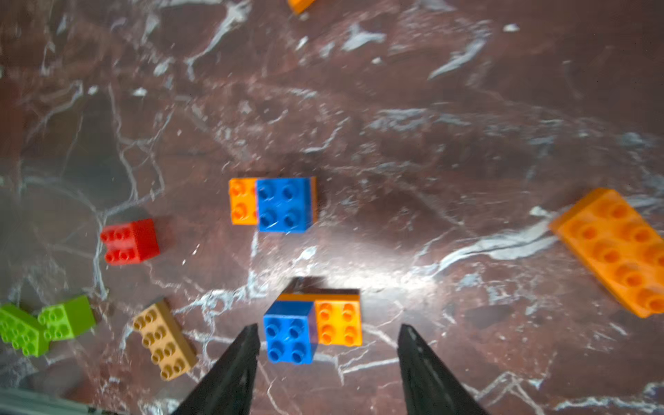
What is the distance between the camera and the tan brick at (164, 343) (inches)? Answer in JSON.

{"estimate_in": 8.3}

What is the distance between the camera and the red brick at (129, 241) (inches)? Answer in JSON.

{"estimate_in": 7.5}

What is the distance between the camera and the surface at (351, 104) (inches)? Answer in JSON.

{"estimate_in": 6.2}

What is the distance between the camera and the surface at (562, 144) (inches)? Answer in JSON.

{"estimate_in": 5.3}

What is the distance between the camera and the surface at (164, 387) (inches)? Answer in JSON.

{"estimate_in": 9.1}

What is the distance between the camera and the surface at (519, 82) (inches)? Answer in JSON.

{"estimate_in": 5.3}

